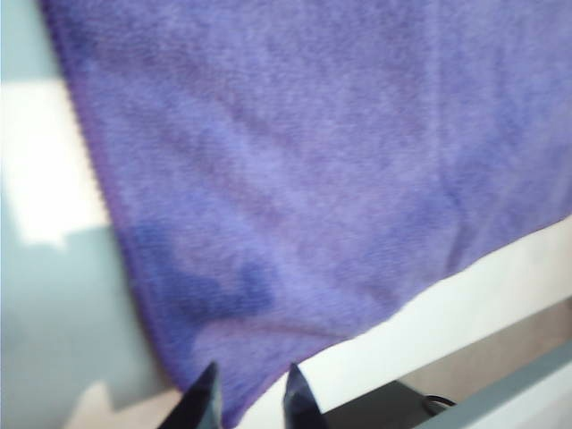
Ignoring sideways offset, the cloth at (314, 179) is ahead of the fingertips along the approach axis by 8.2 centimeters.
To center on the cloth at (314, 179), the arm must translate right.
